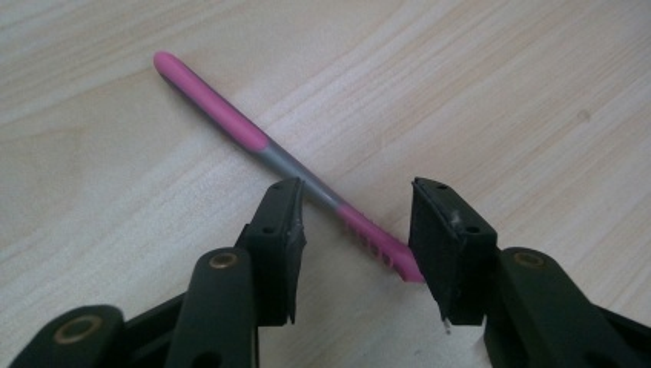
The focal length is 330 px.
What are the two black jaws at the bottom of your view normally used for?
They are used for gripping objects so they can be picked up and moved.
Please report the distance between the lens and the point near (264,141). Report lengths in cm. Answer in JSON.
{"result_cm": 11.1}
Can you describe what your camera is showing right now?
A slim pink and grey object, rounded at one end, lies diagonally on a pale surface with a wood grain. The two black jaws of my gripper reach in from the bottom of the view, on either side of the object's lower end.
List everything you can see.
I can see a slender pink and grey stick-like object, a light wood-grain surface and the two black jaws of my gripper.
